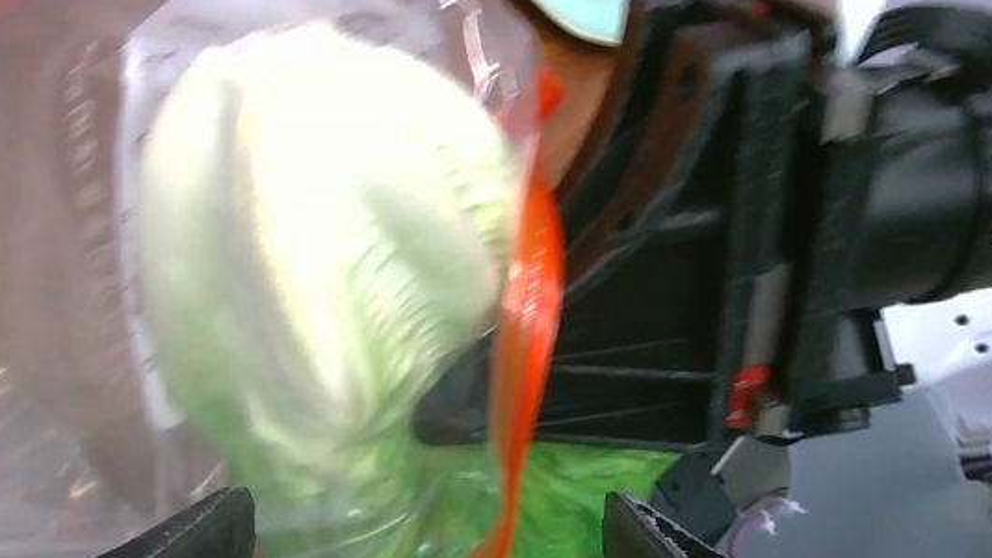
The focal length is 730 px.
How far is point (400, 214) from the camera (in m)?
0.154
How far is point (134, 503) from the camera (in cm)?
34.4
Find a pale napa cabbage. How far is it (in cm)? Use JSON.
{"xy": [329, 209], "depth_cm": 14.7}
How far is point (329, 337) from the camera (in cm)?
14.9
